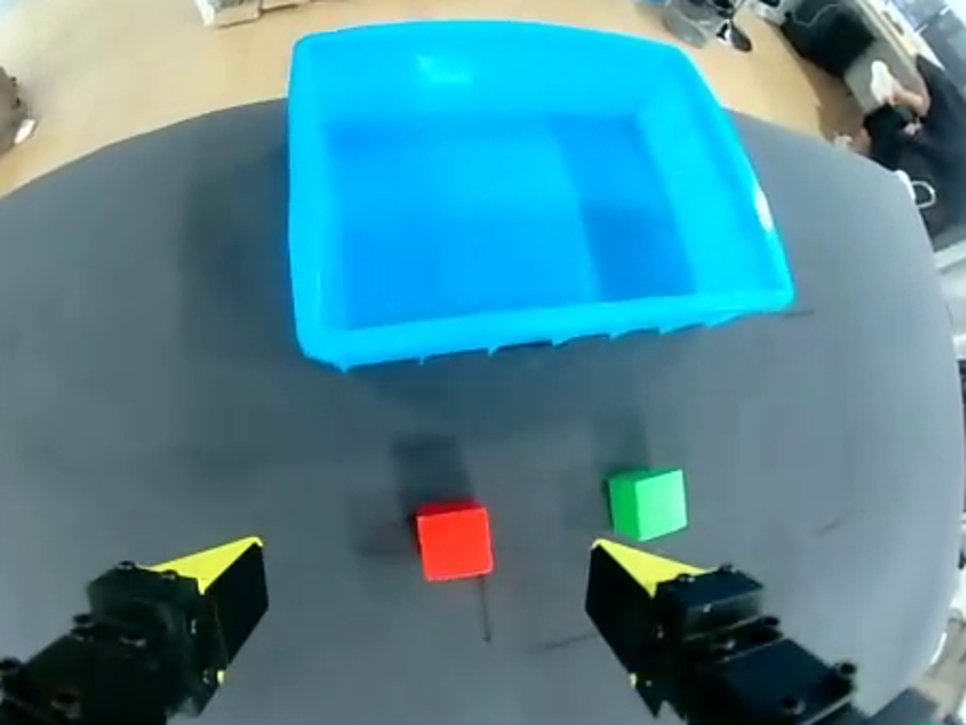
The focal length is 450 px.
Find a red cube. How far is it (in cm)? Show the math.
Location: (457, 540)
Edge pixels: (418, 545), (490, 536)
Apparent size = √((490 − 418)² + (545 − 536)²) = 73 px
True size ≈ 3.1 cm
Distance = focal length × true size ÷ apparent size = 450 × 3.1 ÷ 73 = 19.1 cm
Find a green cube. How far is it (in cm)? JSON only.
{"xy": [649, 502], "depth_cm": 18.7}
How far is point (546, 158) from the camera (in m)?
0.237
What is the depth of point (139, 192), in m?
0.230
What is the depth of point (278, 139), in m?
0.238
